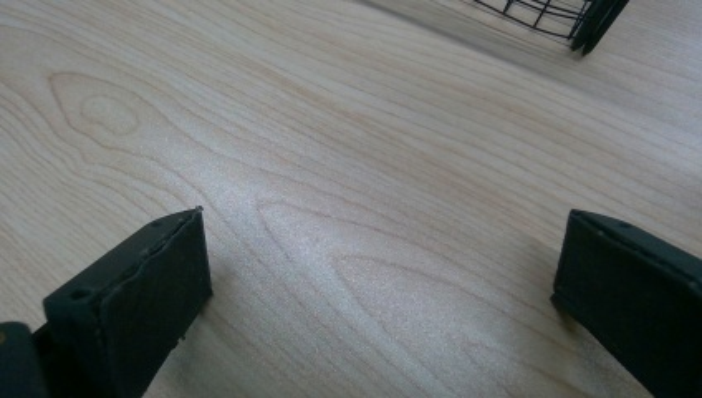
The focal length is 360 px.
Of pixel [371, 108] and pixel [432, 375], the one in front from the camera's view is pixel [432, 375].
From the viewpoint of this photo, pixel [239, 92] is 0.128 metres away.
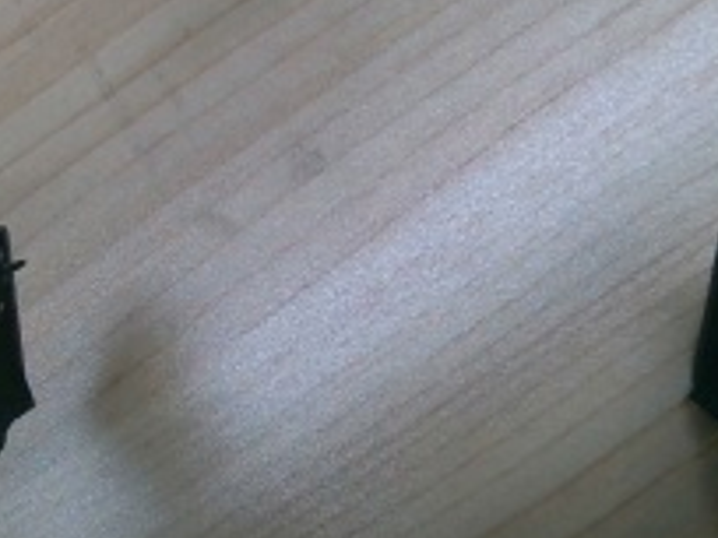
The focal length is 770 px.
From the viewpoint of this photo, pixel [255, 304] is 0.112 metres away.
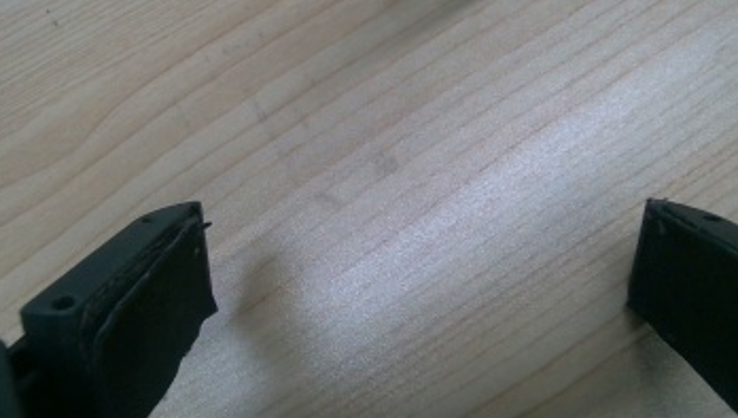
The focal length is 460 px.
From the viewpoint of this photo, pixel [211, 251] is 0.114 metres away.
